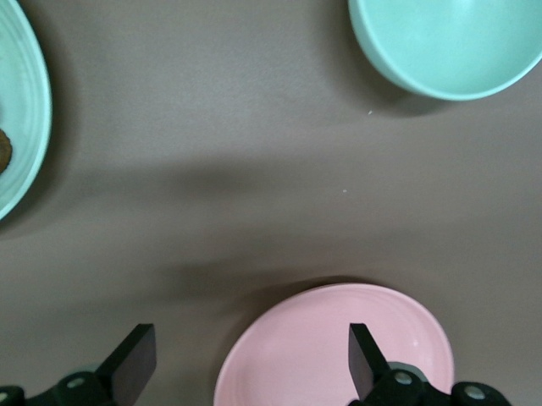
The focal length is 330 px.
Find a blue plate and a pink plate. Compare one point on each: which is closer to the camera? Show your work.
Blue plate: pixel (25, 86), depth ~ 19.7 cm
Pink plate: pixel (289, 361), depth ~ 27.4 cm
Comparison: 19.7 < 27.4
Answer: blue plate
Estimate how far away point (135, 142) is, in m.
0.22
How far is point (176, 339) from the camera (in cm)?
25.6
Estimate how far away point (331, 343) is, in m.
0.28
